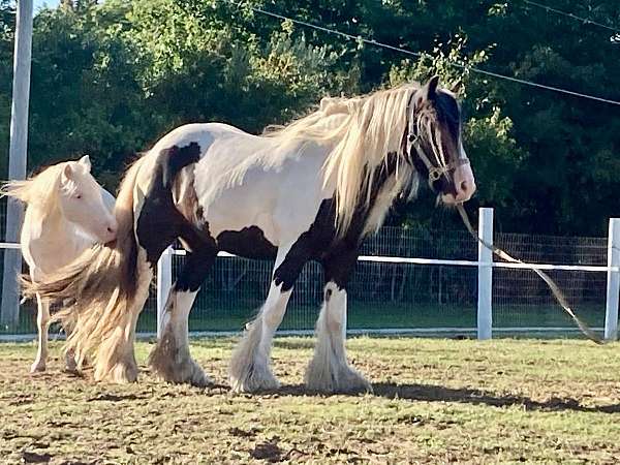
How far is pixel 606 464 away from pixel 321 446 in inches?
53.7

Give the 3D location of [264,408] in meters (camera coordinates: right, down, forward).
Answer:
(-0.28, 1.06, 6.52)

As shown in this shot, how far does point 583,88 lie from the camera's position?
2669 cm

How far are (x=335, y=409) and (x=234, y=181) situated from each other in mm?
1972

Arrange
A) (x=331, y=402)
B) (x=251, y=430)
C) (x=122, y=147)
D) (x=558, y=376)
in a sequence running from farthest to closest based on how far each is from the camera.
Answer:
(x=122, y=147) → (x=558, y=376) → (x=331, y=402) → (x=251, y=430)

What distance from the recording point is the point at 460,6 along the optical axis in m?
27.4

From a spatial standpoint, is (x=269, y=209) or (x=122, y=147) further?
(x=122, y=147)

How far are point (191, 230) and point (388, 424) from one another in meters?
2.78

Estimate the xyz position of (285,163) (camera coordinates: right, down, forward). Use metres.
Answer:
(-0.17, -0.48, 7.53)

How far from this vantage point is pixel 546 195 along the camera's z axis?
27250 mm

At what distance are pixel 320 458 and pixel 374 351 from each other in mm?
5943

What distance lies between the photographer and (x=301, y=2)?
27.9 metres

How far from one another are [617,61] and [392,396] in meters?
22.3

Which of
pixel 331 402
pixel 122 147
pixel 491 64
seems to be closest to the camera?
pixel 331 402

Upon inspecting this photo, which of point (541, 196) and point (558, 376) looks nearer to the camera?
point (558, 376)

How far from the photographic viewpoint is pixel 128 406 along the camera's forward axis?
6609 millimetres

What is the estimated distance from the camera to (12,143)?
1582 cm

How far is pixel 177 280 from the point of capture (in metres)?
8.52

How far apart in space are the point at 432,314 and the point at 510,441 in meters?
14.0

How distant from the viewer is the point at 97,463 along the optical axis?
4.92 meters

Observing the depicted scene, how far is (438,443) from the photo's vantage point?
548cm

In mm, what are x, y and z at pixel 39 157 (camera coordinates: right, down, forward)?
(-4990, -1384, 19922)
